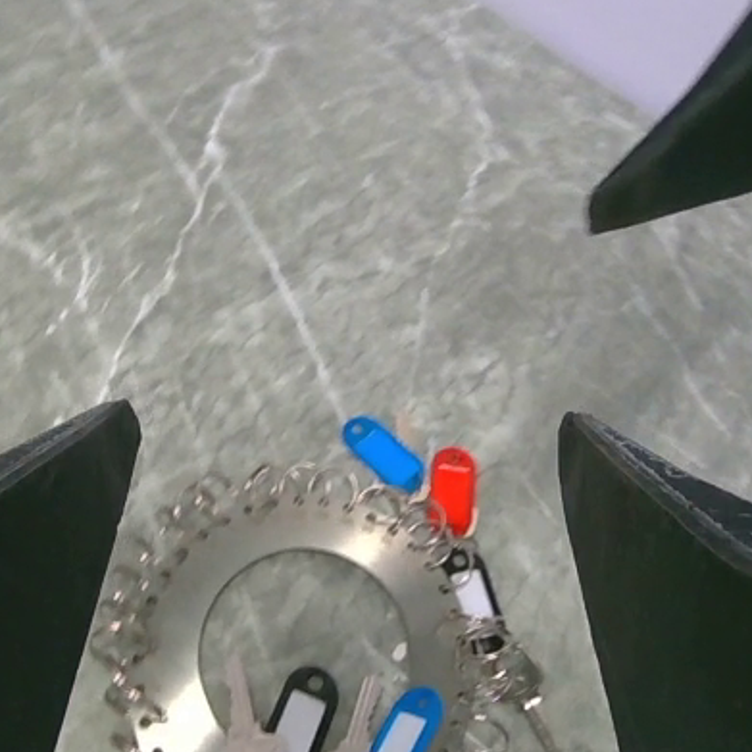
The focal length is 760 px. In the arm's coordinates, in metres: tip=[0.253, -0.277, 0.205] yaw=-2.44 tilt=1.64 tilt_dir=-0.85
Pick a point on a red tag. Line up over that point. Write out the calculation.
Red tag: pixel (451, 479)
Spot straight below the gripper: (242, 713)
Gap right in the picture ≈ 0.086 m
Gap up in the picture ≈ 0.111 m
Picture right, in the arm's axes = (cos(yaw), sin(yaw)) = (cos(-2.44), sin(-2.44)) = (-0.764, -0.645)
Picture up, in the arm's axes = (-sin(yaw), cos(yaw)) = (0.645, -0.764)
Move = gap right * picture right + gap up * picture up = 0.086 * (-0.764, -0.645) + 0.111 * (0.645, -0.764) = (0.006, -0.140) m
Goal = tip + move = (0.253, -0.277) + (0.006, -0.140) = (0.259, -0.417) m
Length of the move = sqrt(0.006^2 + (-0.140)^2) = 0.140 m
Lined up already (within 0.02 m)? 0.140 >= 0.02, so no
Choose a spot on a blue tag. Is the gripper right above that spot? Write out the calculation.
Blue tag: pixel (366, 437)
Spot straight below the gripper: (242, 713)
Gap right in the picture ≈ 0.043 m
Gap up in the picture ≈ 0.130 m
Picture right, in the arm's axes = (cos(yaw), sin(yaw)) = (cos(-2.44), sin(-2.44)) = (-0.764, -0.645)
Picture up, in the arm's axes = (-sin(yaw), cos(yaw)) = (0.645, -0.764)
Move = gap right * picture right + gap up * picture up = 0.043 * (-0.764, -0.645) + 0.130 * (0.645, -0.764) = (0.051, -0.127) m
Goal = tip + move = (0.253, -0.277) + (0.051, -0.127) = (0.304, -0.404) m
Length of the move = sqrt(0.051^2 + (-0.127)^2) = 0.137 m
Lined up (within 0.02 m)? 0.137 >= 0.02, so no
